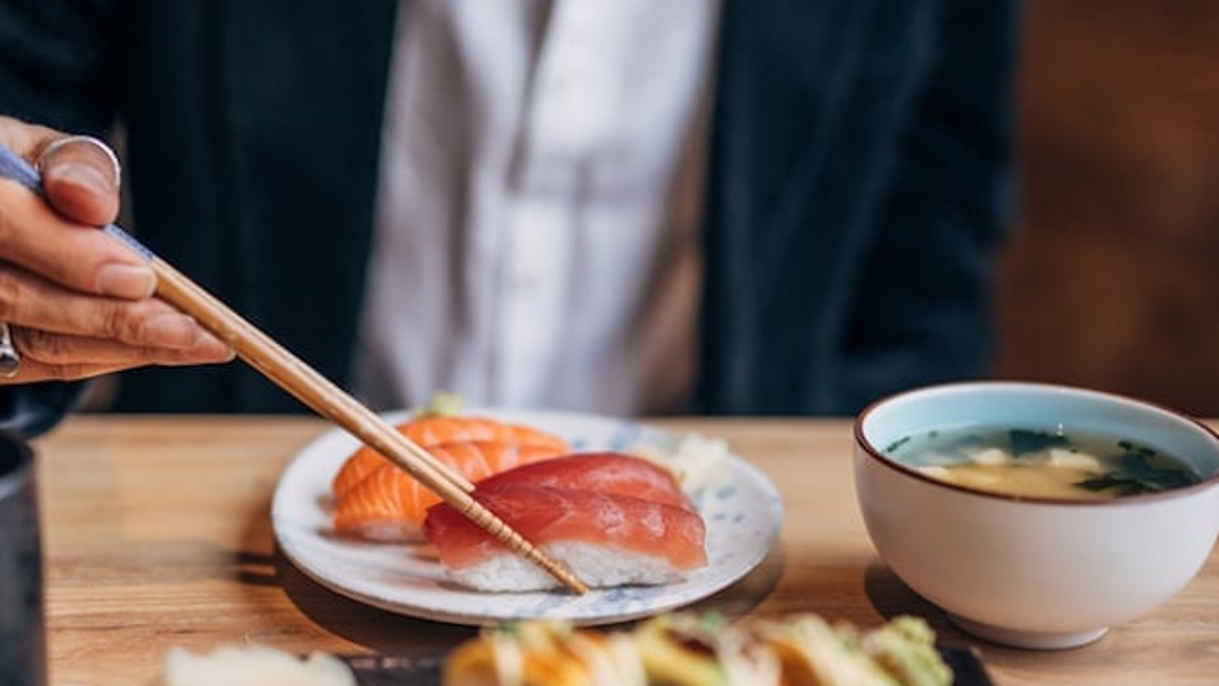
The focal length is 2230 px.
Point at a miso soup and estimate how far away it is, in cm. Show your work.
Position in the image: (1042, 462)
Endpoints: (887, 451), (1196, 478)
Size in pixels = √((1196 - 887)² + (478 - 451)²) = 310 px
Real size ≈ 9.2 cm
Depth = focal length × real size / size in pixels = 2230 × 9.2 / 310 = 66.2 cm
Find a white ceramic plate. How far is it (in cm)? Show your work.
Position in the image: (447, 600)
Endpoints: (277, 538), (775, 530)
Size in pixels = √((775 - 277)² + (538 - 530)²) = 498 px
Real size ≈ 15.2 cm
Depth = focal length × real size / size in pixels = 2230 × 15.2 / 498 = 68.1 cm
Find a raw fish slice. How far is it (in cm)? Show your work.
Position in the image: (568, 538)
Endpoints: (427, 536), (704, 540)
Size in pixels = √((704 - 427)² + (540 - 536)²) = 277 px
Real size ≈ 8.0 cm
Depth = focal length × real size / size in pixels = 2230 × 8.0 / 277 = 64.4 cm
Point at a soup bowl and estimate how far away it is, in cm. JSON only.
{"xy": [1038, 536], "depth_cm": 60.4}
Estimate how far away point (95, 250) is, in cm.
61.8
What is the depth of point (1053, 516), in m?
0.60
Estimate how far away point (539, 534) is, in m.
0.64
